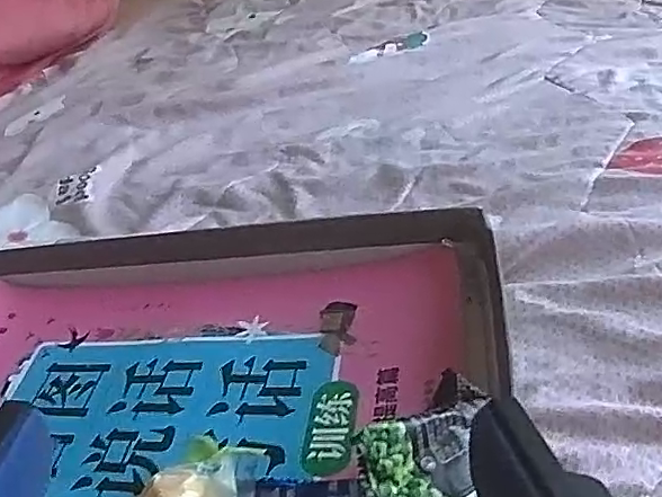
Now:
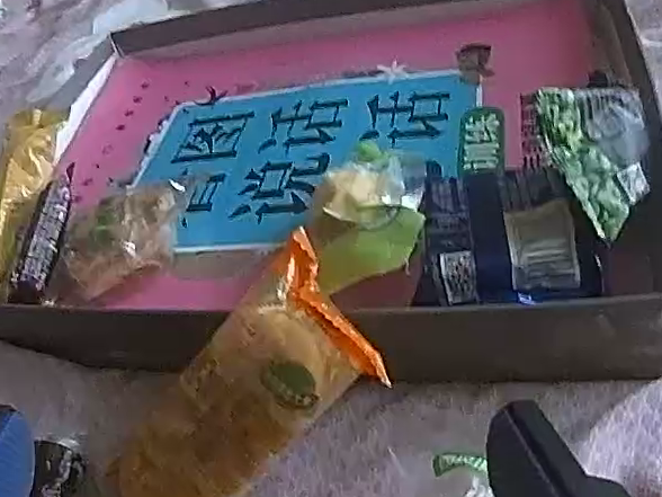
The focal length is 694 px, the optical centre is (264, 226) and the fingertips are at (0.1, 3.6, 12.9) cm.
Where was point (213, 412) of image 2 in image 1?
out of view
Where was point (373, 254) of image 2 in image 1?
out of view
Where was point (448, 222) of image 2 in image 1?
out of view
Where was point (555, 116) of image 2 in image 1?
[382, 454]
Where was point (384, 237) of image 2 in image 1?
out of view
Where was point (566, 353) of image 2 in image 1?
out of view
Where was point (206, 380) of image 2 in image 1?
out of view
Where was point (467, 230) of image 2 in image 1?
out of view
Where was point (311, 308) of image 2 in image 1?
out of view
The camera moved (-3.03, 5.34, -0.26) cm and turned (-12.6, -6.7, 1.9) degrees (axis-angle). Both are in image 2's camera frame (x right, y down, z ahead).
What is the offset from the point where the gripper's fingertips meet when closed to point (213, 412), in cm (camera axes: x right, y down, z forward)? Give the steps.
In image 1: out of view, so can't triangulate
Estimated depth ≈ 18.2 cm
Right of the camera = (x - centre x) · depth / focal length = (213 - 264) · 18.2 / 694 = -1.3 cm
Down from the camera = (y - centre y) · depth / focal length = (412 - 226) · 18.2 / 694 = 4.9 cm
Offset = (right, down, depth) - fingertips = (-1.3, 4.9, 18.2) - (0.1, 3.6, 12.9) = (-1.4, 1.3, 5.3) cm
If I closed now, would that point be between the fingertips? no
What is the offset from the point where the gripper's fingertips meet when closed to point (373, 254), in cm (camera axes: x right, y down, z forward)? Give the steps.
In image 1: out of view, so can't triangulate
Estimated depth ≈ 19.2 cm
Right of the camera = (x - centre x) · depth / focal length = (373 - 264) · 19.2 / 694 = 3.0 cm
Down from the camera = (y - centre y) · depth / focal length = (254 - 226) · 19.2 / 694 = 0.8 cm
Offset = (right, down, depth) - fingertips = (3.0, 0.8, 19.2) - (0.1, 3.6, 12.9) = (2.9, -2.8, 6.3) cm
If I closed now, would that point be between the fingertips? no
